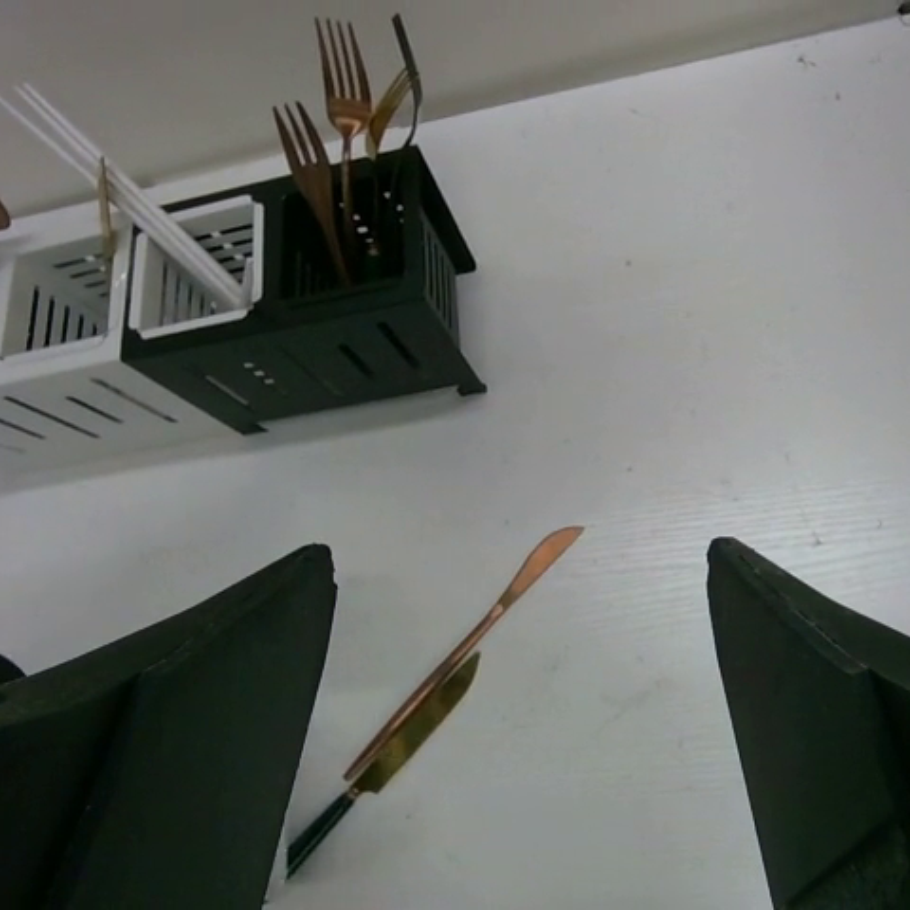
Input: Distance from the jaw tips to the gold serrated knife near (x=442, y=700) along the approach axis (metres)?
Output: The gold serrated knife near (x=442, y=700): 0.103 metres.
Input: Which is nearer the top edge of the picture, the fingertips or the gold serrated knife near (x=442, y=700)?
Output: The fingertips are closer to the top edge than the gold serrated knife near (x=442, y=700).
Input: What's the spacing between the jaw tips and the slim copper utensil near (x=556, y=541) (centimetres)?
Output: It measures 33.4 centimetres.
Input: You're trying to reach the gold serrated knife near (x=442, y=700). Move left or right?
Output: Confirmed: left.
